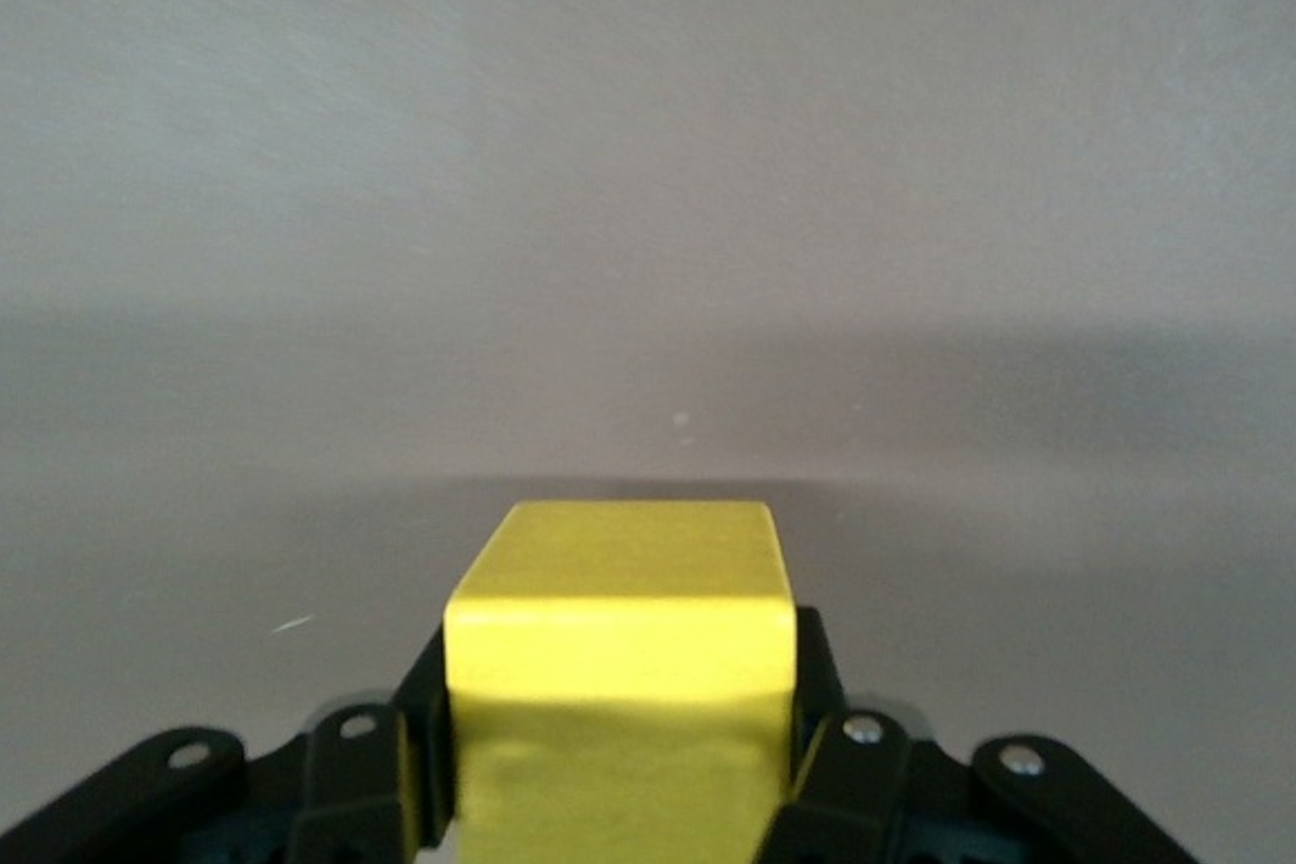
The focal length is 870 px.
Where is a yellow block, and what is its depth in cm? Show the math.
Position in the image: (618, 636)
Opposite edges: (451, 687), (793, 687)
Size in pixels = 793 − 451 = 342 px
Real size ≈ 5.1 cm
Distance from the camera = focal length × real size ÷ size in pixels = 870 × 5.1 ÷ 342 = 13.0 cm
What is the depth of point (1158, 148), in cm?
19.4
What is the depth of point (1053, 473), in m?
0.20
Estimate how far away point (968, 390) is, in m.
0.20
